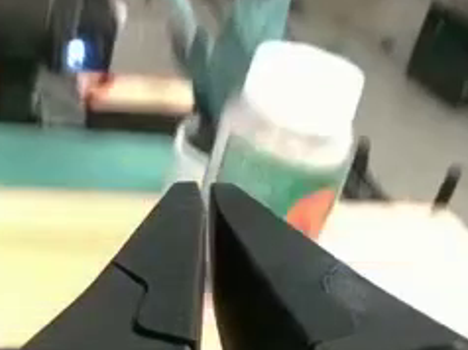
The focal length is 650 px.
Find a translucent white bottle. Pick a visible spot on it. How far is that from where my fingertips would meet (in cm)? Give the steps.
Where the fingertips would meet: at (221, 217), depth: about 10.9 cm
Translucent white bottle: at (282, 154), depth: about 28.5 cm
Ahead = object depth - fingertip depth = 28.5 - 10.9 = 17.6 cm
Right of the fingertips: about 4.4 cm
Down from the fingertips: about 0.2 cm
Distance = sqrt(ahead^2 + right^2 + down^2) = sqrt(17.6^2 + 4.4^2 + 0.2^2) = 18.1 cm
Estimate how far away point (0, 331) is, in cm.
26.4
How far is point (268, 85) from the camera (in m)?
0.286
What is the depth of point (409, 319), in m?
0.064
